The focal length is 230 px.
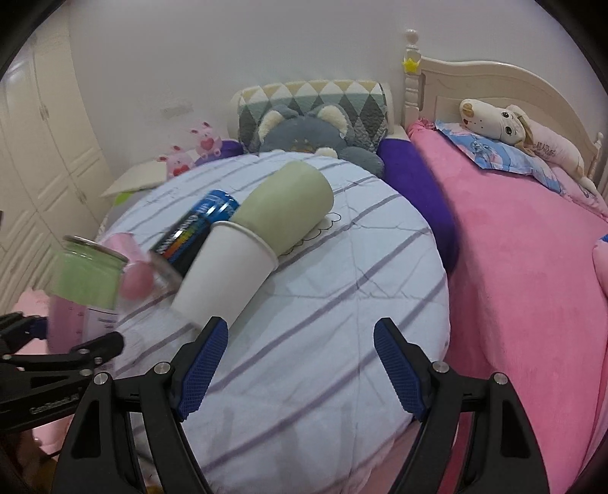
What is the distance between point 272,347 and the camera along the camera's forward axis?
189 mm

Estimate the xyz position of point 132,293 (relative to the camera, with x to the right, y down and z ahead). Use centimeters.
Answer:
(-19.4, 3.8, 22.1)

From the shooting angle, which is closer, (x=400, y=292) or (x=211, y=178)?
(x=400, y=292)

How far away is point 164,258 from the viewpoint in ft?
0.66

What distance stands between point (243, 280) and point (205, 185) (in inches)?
11.51

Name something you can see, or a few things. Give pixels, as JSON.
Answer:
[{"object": "pink bed", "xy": [532, 266]}]

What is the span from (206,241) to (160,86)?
4.896 ft

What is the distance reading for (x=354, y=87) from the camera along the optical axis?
81.1cm

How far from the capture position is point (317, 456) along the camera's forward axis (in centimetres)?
12.5

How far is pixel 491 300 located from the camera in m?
0.35

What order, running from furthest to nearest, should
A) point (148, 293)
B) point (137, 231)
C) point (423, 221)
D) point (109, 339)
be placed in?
point (137, 231)
point (423, 221)
point (148, 293)
point (109, 339)

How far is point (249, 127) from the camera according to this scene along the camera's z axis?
3.086ft

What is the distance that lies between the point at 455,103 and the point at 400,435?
4.244 feet

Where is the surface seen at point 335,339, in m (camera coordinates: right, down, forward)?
(0.030, 0.066, 0.187)

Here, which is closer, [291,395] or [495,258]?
[291,395]

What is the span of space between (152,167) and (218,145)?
0.77 meters

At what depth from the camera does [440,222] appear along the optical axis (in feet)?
1.60

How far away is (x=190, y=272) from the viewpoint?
188 mm
